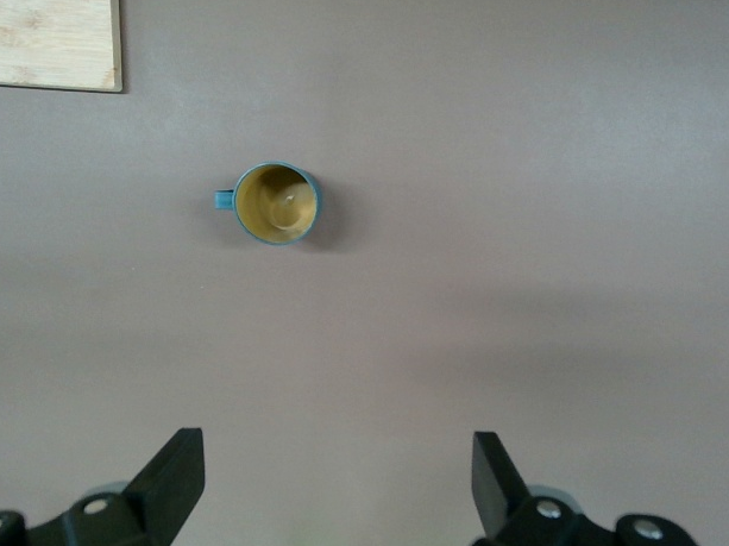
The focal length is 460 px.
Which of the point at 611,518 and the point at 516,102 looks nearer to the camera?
the point at 516,102

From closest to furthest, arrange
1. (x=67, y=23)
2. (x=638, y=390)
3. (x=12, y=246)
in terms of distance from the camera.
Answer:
(x=67, y=23) < (x=12, y=246) < (x=638, y=390)

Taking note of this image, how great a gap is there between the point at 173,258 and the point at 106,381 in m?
0.19

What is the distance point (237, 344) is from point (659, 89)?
58.9cm

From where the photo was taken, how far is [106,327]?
0.58 m

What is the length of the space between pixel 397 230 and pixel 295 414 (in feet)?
0.90

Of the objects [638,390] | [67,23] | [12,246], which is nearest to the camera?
[67,23]

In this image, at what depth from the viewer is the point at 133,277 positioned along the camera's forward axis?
566 mm

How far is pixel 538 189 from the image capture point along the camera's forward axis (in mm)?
545

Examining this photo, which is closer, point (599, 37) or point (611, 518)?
point (599, 37)

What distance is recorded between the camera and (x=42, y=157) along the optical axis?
0.54 meters

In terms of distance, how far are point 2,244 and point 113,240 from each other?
133 mm

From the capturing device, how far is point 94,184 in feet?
1.78

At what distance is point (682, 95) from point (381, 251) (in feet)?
1.29

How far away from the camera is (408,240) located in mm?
557

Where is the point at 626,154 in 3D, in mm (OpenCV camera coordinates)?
(310, -141, 537)

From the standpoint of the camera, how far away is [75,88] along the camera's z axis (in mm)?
515

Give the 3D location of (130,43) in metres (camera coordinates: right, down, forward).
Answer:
(-0.261, -0.255, 0.513)

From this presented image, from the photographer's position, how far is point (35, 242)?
557mm

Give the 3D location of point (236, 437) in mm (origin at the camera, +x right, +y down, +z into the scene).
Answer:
(-170, 217, 609)

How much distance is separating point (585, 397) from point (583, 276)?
6.51 inches

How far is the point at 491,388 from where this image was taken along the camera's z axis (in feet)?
1.96

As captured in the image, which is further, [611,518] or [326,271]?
[611,518]
